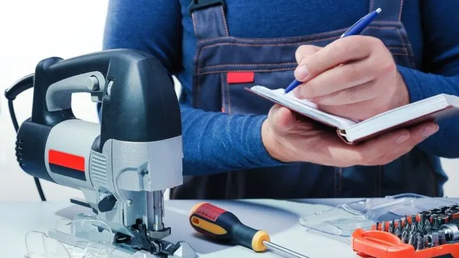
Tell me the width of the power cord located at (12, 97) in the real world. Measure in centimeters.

~0.7 cm

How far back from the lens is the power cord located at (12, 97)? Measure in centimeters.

~108.9 cm

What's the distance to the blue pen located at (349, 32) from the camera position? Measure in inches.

~36.2 in

